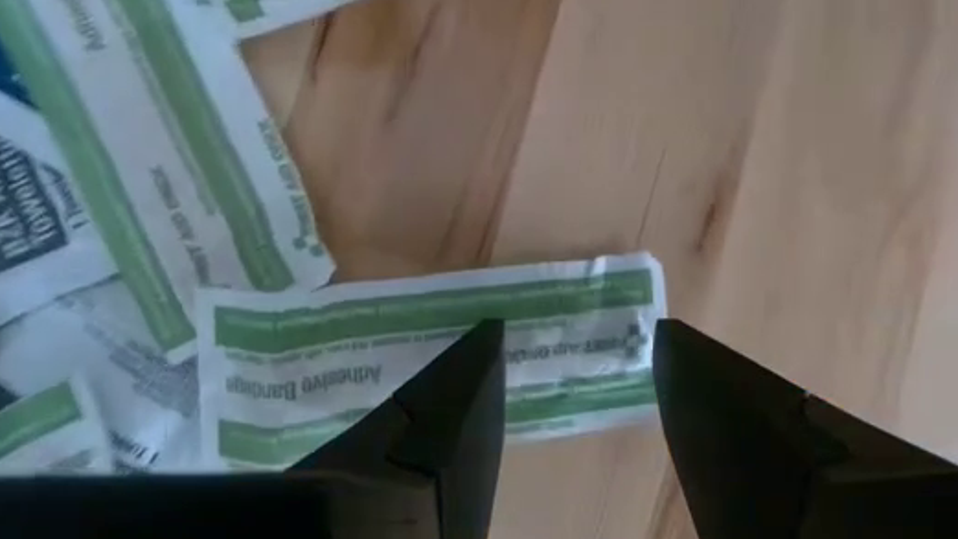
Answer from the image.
In this camera frame, the fingers aim at the thin white packet @ column 45, row 438 once they move down.
The lateral offset of the green-striped strip @ column 260, row 332 from the gripper fingertips is 6 cm to the left.
From the fingertips, the distance to the green strip @ column 11, row 17 comes to 12 cm.
To center on the thin white packet @ column 45, row 438, the arm must translate left.
